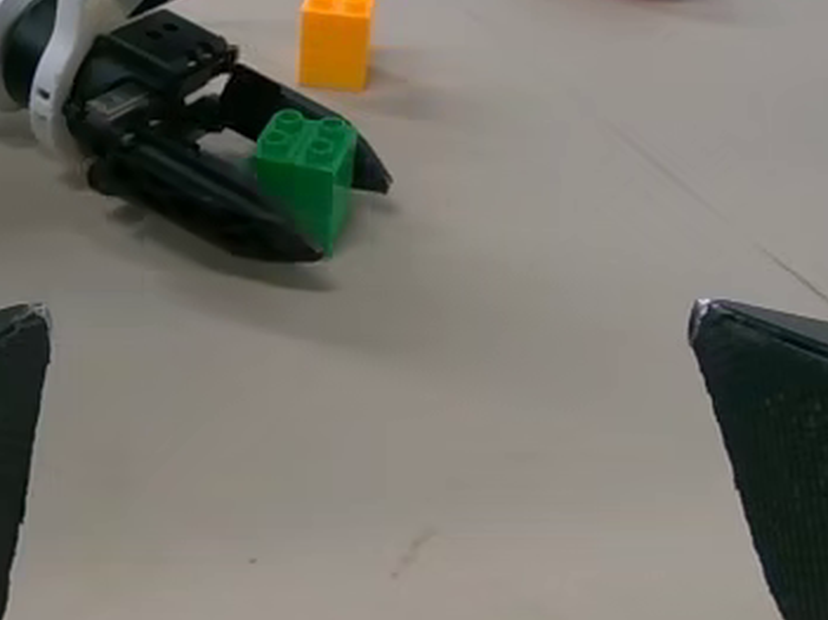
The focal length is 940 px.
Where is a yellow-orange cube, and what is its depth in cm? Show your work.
Pixel: (338, 36)
Edges: (301, 32), (372, 35)
Size in pixels = √((372 - 301)² + (35 - 32)²) = 71 px
True size ≈ 3.0 cm
Depth = focal length × true size / size in pixels = 940 × 3.0 / 71 = 39.7 cm
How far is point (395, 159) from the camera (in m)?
0.374
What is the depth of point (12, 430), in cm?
8.6
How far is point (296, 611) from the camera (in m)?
0.214
